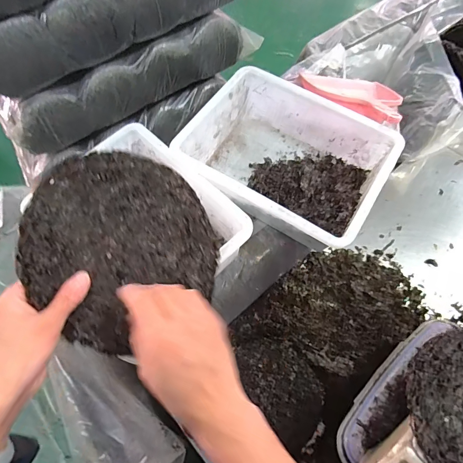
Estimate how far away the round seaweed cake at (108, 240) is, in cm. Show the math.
Endpoints: (15, 256), (218, 256)
Physical span ≈ 22.4 cm
Apparent span = 218 - 15 = 203 px
Focal length ≈ 340 px
Depth = focal length × physical span / apparent span = 340 × 22.4 / 203 = 37.5 cm
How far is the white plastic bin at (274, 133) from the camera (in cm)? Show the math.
Endpoints: (201, 108), (374, 202)
Physical span ≈ 38.8 cm
Apparent span = √((374 - 201)² + (202 - 108)²) = 197 px
Depth = focal length × physical span / apparent span = 340 × 38.8 / 197 = 67.0 cm
